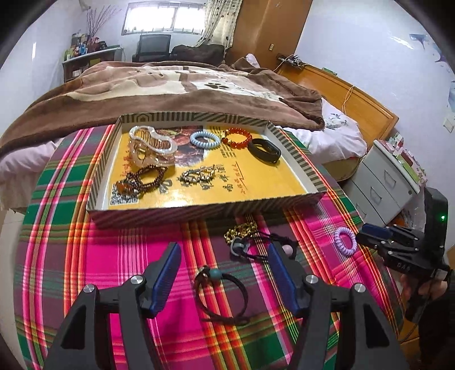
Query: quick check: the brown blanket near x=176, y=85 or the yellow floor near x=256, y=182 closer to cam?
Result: The yellow floor.
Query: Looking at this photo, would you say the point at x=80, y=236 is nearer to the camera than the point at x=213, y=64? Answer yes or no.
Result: Yes.
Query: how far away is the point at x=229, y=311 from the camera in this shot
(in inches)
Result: 5.5 inches.
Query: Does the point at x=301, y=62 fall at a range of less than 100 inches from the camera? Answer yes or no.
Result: Yes.
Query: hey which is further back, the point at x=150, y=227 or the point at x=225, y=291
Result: The point at x=150, y=227.
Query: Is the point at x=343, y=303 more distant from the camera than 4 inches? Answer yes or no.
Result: No.
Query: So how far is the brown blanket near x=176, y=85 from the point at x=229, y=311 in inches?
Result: 33.6 inches.
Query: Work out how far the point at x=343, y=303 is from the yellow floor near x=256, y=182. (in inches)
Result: 8.6 inches.
